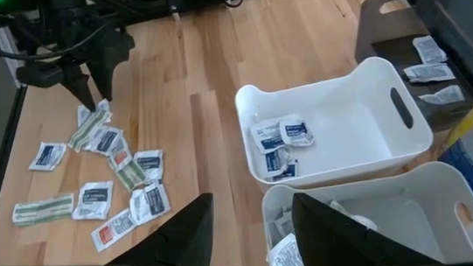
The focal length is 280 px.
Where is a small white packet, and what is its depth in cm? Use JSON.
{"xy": [48, 157], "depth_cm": 45.2}
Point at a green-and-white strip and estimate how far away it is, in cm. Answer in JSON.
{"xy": [99, 118], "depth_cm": 47.3}
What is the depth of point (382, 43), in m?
0.453
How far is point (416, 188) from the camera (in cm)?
31.7
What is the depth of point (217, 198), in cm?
38.0
